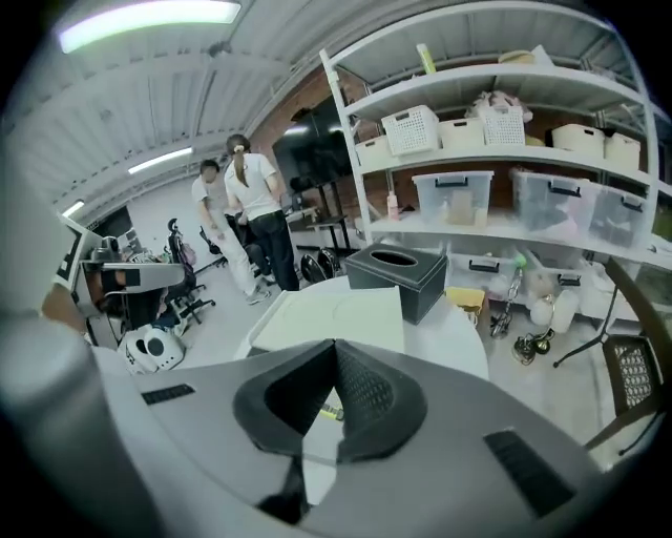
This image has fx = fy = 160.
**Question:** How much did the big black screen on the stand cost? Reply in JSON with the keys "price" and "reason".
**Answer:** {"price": null, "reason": "The photo doesn't show what the screen cost."}

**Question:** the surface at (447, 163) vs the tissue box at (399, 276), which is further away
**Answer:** The surface at (447, 163).

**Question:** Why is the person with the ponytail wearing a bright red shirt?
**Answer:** The person with the ponytail is wearing a white shirt, not a red one.

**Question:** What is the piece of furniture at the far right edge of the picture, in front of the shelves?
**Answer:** It is a dark chair with a patterned seat.

